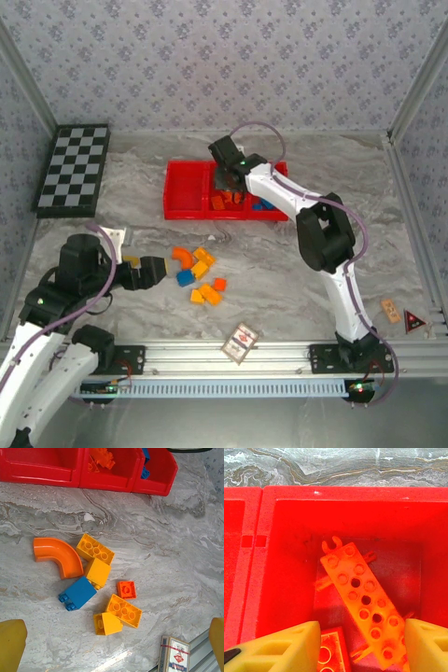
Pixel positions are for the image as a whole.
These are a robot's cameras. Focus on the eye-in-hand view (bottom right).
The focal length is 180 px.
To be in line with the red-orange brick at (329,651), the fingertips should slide 2.5 centimeters to the left.
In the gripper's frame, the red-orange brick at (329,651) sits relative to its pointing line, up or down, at 5.3 centimeters down.
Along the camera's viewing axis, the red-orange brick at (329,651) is 14.1 centimeters out.
